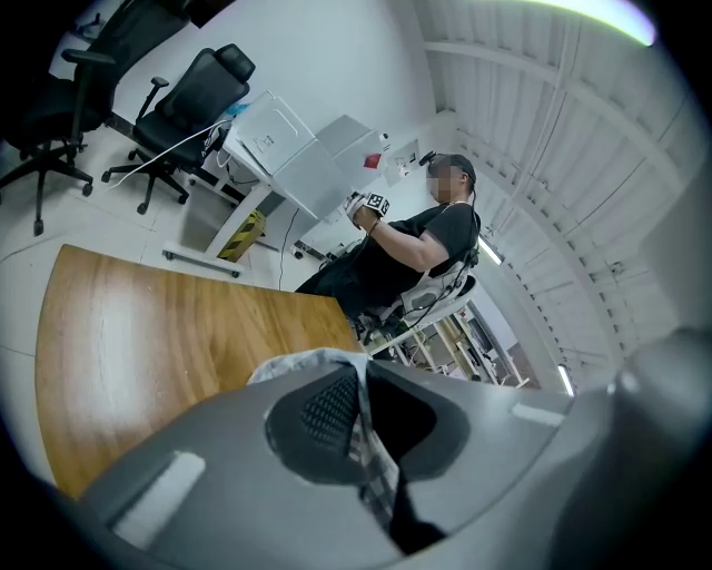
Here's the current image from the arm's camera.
Q1. Find the distance between the spot at pixel <285, 352> and the camera. Use m. Return JSON.
A1. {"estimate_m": 0.24}

Q2. Please tell me the depth of the spot at pixel <389, 357> as seen from the camera. Use m. Return JSON.
A2. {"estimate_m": 2.07}

Q3. distance from camera to the spot at pixel <377, 146>, in m? Return JSON.
A3. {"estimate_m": 1.22}

Q4. How far apart, point to point, are the spot at pixel <259, 226> and the spot at pixel <377, 146>, in m? Return JSON.
A4. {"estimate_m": 1.18}

Q5. Depth to the spot at pixel <405, 231>, please. Use m. Return JSON.
A5. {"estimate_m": 0.65}

Q6. the camera and the spot at pixel <259, 226> less than 2 m apart? Return JSON.
A6. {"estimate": true}

Q7. How far is the spot at pixel <285, 352> to the spot at pixel <468, 335>, in m? Return JSON.
A7. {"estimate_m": 3.21}

Q8. Could you tell me how far apart the spot at pixel <389, 357> and the spot at pixel <454, 144> really are, in m? Return JSON.
A8. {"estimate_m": 3.34}

